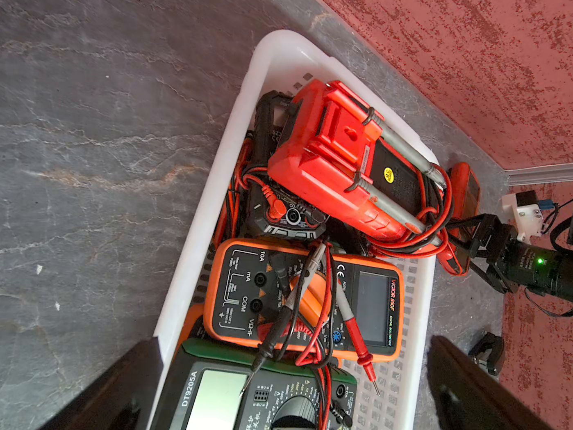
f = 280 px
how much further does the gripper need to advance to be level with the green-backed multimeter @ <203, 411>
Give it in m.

Around 0.043 m

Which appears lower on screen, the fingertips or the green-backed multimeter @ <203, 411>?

The green-backed multimeter @ <203, 411>

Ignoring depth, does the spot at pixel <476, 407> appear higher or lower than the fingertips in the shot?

Lower

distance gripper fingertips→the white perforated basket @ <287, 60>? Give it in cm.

Around 19.8 cm

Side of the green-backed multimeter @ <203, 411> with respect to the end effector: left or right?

Left

